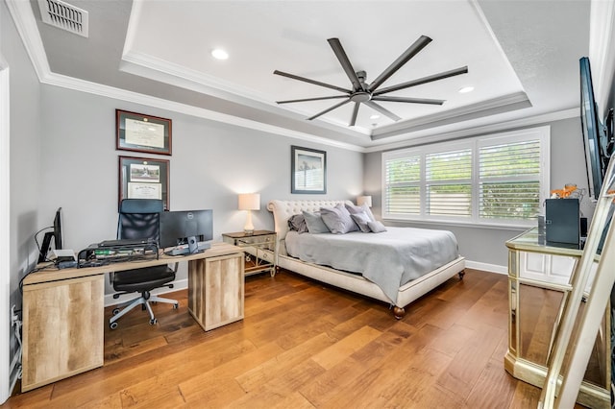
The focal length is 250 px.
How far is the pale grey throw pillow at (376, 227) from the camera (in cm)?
383.4
